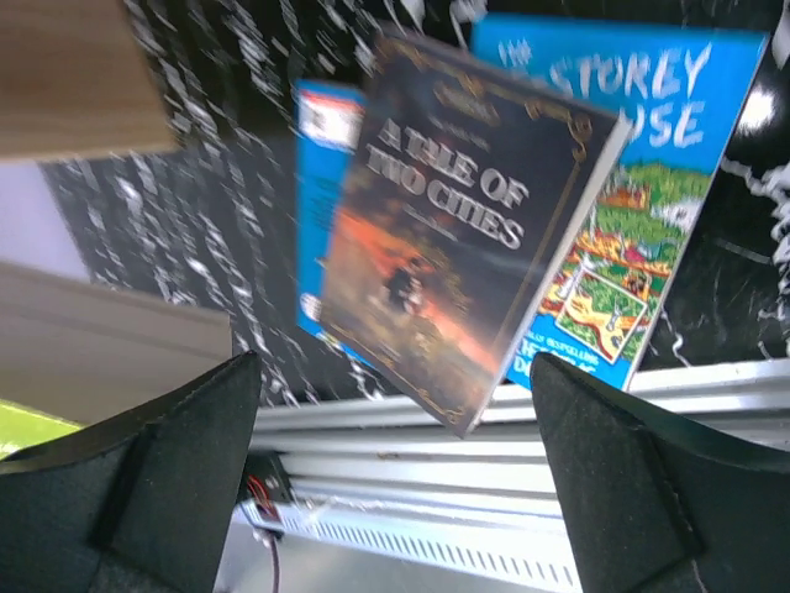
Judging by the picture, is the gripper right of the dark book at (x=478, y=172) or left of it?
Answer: Left.
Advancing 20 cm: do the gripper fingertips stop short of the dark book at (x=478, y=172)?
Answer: No.
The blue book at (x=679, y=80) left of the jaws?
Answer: No.
